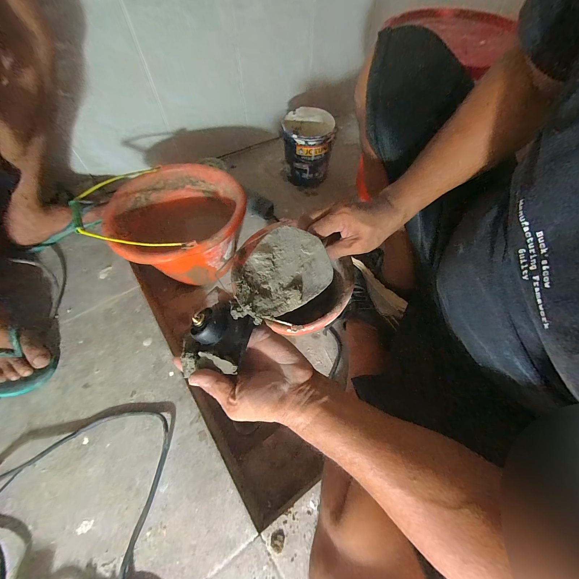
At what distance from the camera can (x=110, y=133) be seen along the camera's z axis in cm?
70.9

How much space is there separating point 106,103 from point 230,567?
972 millimetres

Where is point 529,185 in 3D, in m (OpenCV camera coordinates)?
(0.194, -0.084, 0.211)

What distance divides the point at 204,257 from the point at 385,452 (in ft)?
1.593

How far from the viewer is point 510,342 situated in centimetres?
25.9

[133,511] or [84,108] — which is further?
[84,108]

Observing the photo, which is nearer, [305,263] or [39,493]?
[305,263]

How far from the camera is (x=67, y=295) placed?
56.6 cm

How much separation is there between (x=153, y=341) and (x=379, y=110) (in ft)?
1.933

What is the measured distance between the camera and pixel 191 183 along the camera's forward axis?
65.2 cm

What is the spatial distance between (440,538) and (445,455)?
63mm

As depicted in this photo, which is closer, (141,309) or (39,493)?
(39,493)

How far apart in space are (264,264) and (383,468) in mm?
232

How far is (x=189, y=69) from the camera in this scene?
2.511ft

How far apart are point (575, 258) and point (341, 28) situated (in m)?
1.109

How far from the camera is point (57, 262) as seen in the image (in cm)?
60.6

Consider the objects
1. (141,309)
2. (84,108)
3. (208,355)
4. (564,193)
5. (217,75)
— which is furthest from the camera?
(217,75)

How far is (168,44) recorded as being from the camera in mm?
674

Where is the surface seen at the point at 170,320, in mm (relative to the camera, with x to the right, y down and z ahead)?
(-290, 76, 634)

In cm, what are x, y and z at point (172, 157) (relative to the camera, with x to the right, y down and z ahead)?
(-37.3, -42.3, 83.2)

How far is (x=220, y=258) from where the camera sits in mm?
622

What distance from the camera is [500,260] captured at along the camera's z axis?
0.264m

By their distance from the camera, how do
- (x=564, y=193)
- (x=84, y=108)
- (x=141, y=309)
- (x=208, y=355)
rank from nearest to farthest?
(x=564, y=193) < (x=208, y=355) < (x=141, y=309) < (x=84, y=108)
